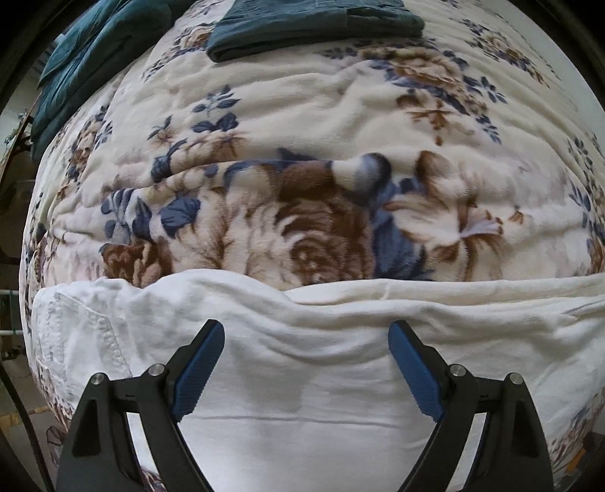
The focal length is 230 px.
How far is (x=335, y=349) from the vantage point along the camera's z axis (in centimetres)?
11.7

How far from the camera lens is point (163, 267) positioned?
183 millimetres

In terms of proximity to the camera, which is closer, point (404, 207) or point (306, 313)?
point (306, 313)

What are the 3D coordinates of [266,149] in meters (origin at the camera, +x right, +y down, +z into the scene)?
(-0.035, -0.095, 0.192)

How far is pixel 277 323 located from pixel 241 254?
0.239ft

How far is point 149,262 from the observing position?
18.3 centimetres

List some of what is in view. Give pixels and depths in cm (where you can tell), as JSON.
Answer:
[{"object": "flowered blanket", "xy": [321, 125], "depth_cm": 19.6}, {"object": "white pants", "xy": [302, 378], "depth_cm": 12.2}, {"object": "folded dark green garment", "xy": [313, 22]}]

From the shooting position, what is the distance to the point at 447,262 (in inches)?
5.95

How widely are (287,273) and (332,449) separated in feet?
0.422

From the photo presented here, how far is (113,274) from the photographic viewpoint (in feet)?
0.603

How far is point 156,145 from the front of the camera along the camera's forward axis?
21.4cm

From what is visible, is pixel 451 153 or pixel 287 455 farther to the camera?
pixel 451 153

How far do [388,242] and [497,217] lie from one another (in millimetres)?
114

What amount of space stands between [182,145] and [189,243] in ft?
0.375

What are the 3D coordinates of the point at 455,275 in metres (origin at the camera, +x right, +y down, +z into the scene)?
(0.114, 0.015, 0.150)

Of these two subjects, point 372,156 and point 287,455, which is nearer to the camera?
point 287,455

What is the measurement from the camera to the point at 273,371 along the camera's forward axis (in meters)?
0.122

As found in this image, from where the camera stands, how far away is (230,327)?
12.5cm
